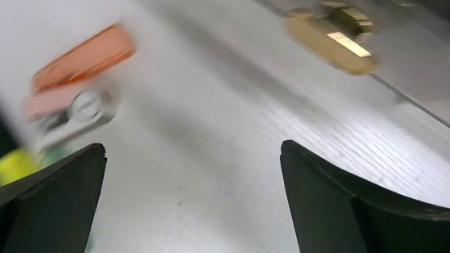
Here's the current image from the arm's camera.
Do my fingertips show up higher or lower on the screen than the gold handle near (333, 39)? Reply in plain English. The fingertips are lower in the shot.
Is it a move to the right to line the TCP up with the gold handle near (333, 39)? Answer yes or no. yes
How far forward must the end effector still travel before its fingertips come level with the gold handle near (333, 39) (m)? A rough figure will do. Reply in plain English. To be level with the gold handle near (333, 39), the gripper must still advance 0.02 meters.
